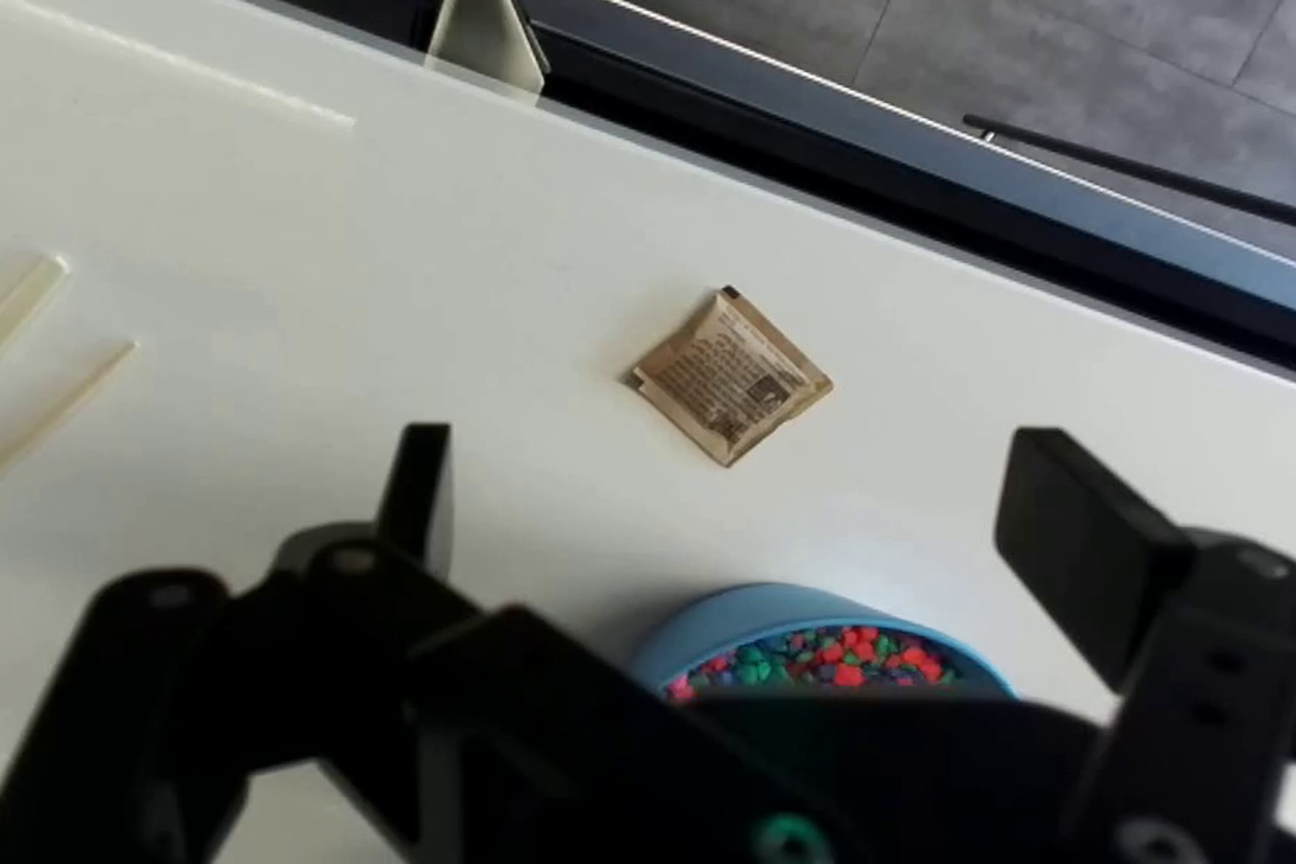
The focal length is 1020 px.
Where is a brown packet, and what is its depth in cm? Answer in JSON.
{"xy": [731, 376], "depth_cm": 37.0}
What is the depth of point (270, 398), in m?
0.362
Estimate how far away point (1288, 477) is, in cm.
41.6
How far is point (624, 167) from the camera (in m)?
0.343
